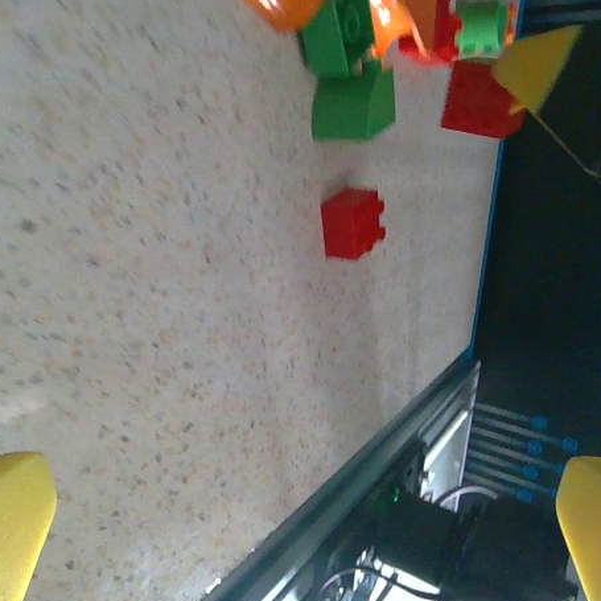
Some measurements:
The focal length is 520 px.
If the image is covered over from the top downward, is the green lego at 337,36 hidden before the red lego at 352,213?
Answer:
Yes
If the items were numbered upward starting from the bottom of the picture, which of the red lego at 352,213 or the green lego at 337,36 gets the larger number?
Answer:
The green lego
